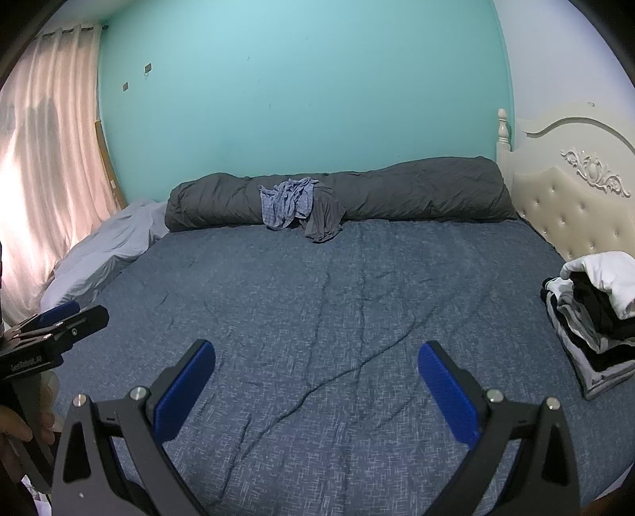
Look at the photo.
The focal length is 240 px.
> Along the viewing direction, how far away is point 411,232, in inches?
Roughly 37 inches
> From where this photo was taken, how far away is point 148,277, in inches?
Roughly 33 inches
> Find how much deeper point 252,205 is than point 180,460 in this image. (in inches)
Roughly 31 inches
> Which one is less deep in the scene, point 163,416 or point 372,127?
Point 163,416
